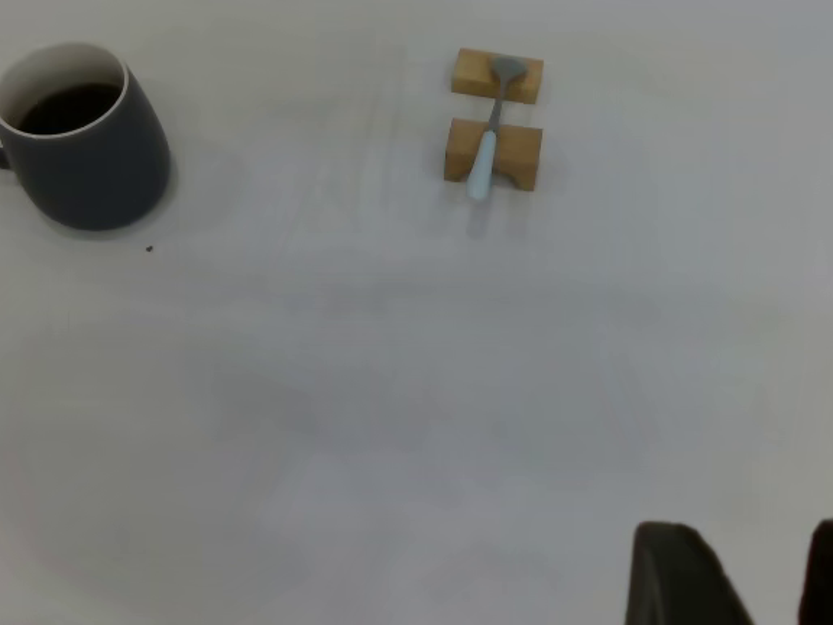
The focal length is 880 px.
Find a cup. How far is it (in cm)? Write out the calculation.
Pixel: (90, 155)
Edges: (18, 179), (146, 97)
Size in pixels = sqrt((146 - 18)^2 + (179 - 97)^2) = 152 px
Physical size ≈ 9.0 cm
Depth = focal length * physical size / size in pixels = 880 * 9.0 / 152 = 52.1 cm
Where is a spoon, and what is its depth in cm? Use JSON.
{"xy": [488, 149], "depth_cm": 56.4}
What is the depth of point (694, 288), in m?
0.545
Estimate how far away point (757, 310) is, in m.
0.538
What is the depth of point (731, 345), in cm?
52.7
